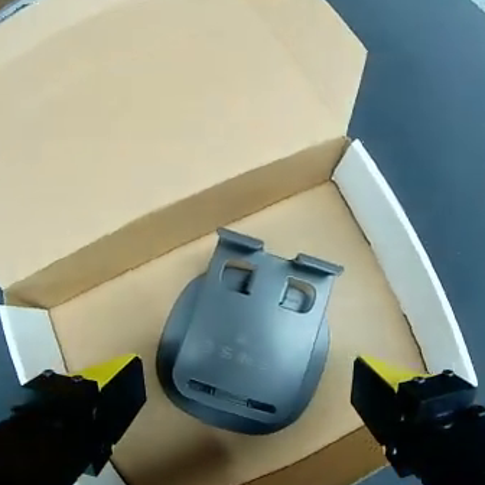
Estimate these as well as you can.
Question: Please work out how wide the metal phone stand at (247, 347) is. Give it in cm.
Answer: 8.3 cm

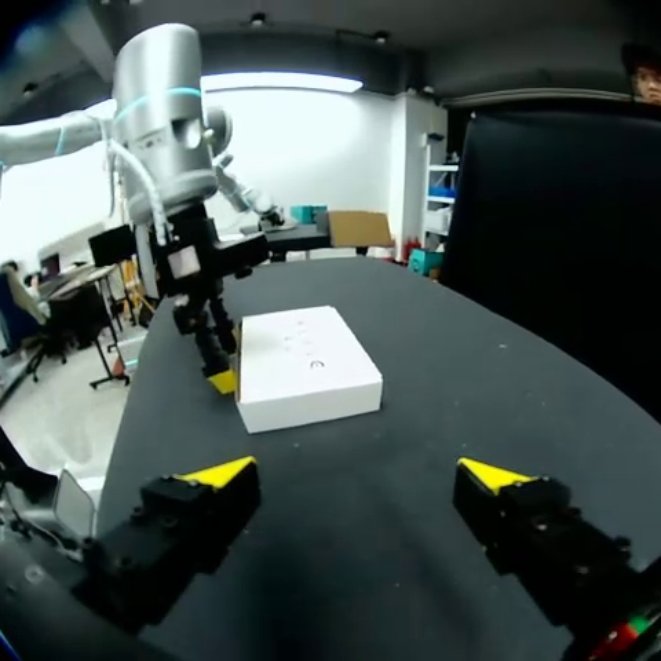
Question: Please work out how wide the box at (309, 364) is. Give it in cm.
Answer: 14.2 cm

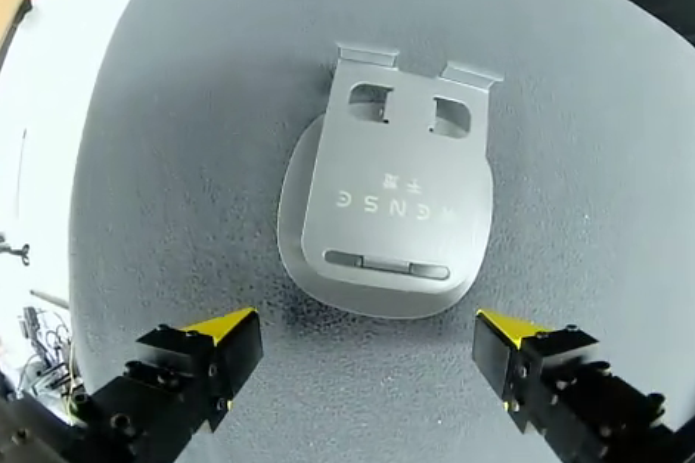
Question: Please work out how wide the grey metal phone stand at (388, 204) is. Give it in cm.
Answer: 8.3 cm

